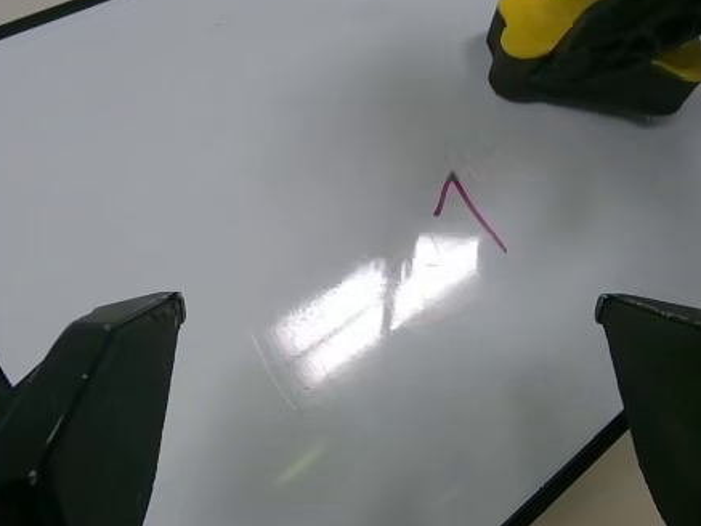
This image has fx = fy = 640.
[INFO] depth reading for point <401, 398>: 16.8 cm
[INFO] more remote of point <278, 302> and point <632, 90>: point <632, 90>
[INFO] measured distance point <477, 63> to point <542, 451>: 13.3 cm
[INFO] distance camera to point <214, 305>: 16.8 cm
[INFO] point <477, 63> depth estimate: 22.3 cm
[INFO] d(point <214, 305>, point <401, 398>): 5.6 cm
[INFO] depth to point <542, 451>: 16.7 cm
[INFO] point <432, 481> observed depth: 16.0 cm
